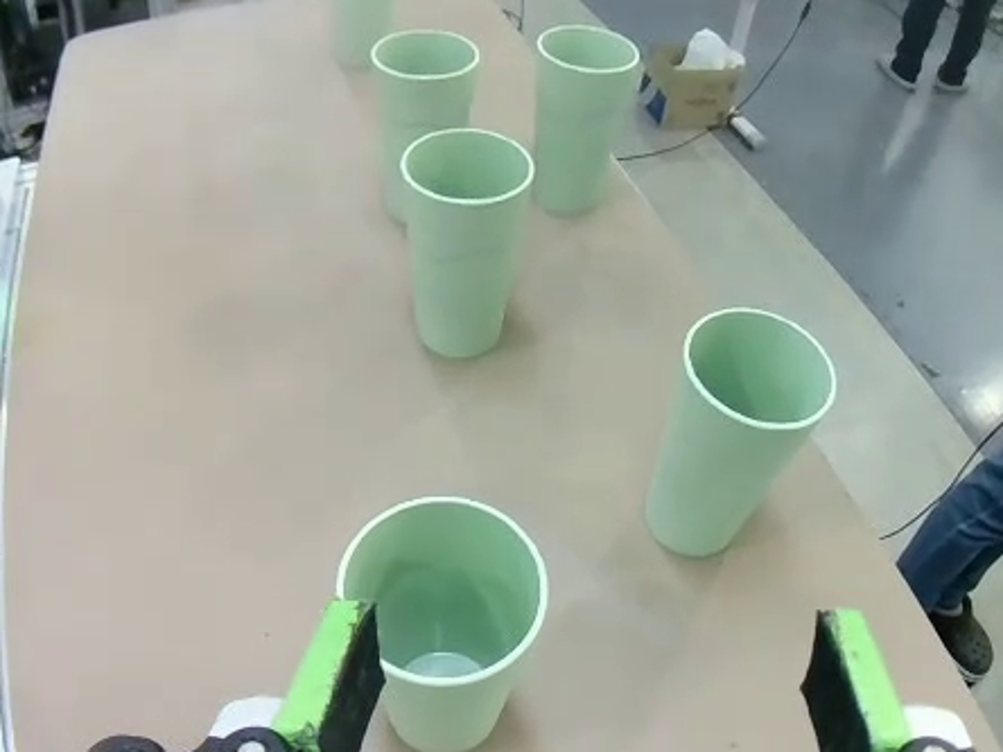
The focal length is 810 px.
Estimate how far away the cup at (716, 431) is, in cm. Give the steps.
Real size ≈ 7.3 cm
Edge pixels: (670, 420), (795, 450)
Size in pixels = √((795 - 670)² + (450 - 420)²) = 129 px
Depth = focal length × real size / size in pixels = 810 × 7.3 / 129 = 45.8 cm
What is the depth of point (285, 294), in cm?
65.4
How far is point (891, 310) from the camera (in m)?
2.16
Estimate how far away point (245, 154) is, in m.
0.78
